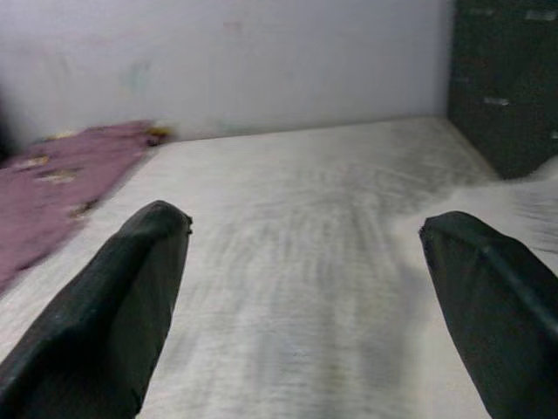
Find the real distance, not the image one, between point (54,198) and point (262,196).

0.689 m

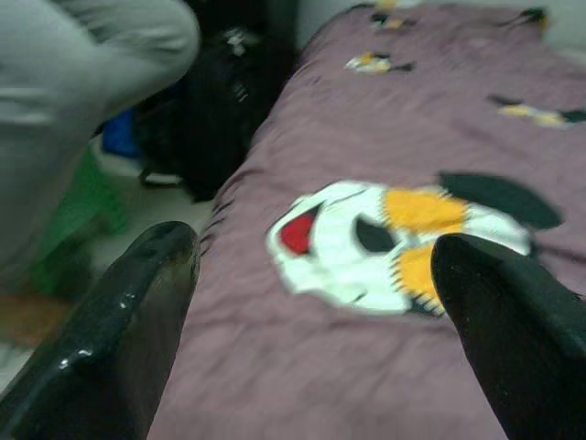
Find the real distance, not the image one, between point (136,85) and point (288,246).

0.530 m

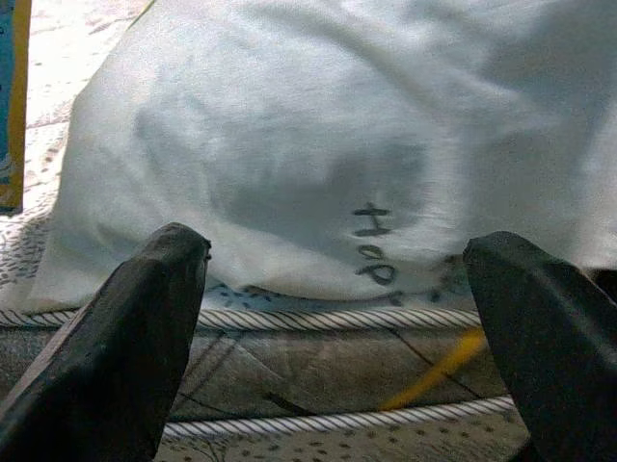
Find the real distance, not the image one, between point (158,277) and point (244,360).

0.156 m

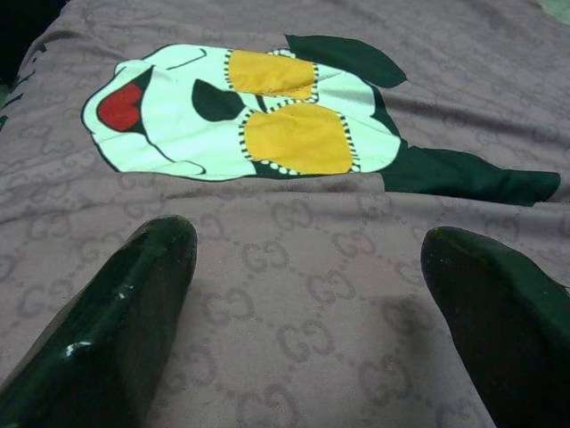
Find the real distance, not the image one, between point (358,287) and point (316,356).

0.028 m

